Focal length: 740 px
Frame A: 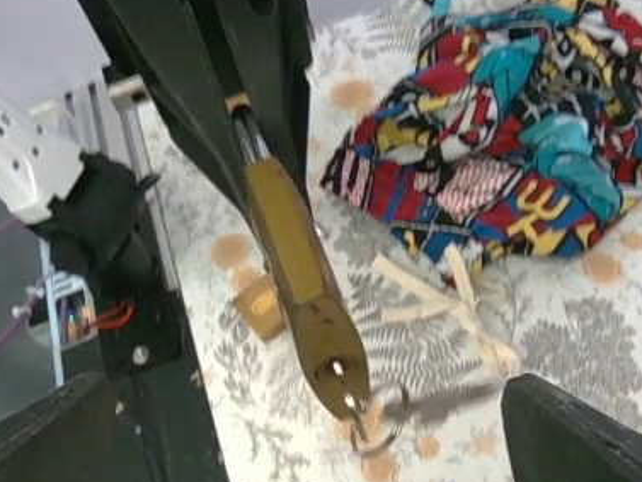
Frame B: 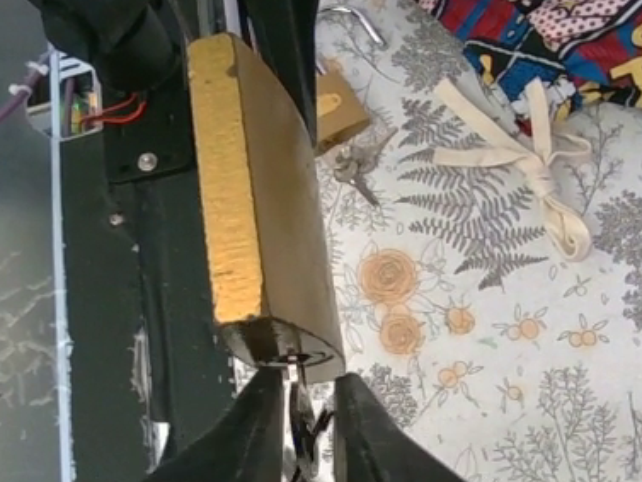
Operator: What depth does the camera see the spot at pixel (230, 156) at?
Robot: ~119 mm
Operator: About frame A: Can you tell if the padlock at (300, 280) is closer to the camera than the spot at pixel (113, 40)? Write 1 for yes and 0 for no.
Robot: 1
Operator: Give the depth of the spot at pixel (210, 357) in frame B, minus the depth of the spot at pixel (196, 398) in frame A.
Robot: -111 mm
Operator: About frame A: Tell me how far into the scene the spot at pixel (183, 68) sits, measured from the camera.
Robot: ~221 mm
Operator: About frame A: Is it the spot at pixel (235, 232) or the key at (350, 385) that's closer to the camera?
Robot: the key at (350, 385)
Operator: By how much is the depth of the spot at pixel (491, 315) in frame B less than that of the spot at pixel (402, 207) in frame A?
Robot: 184 mm
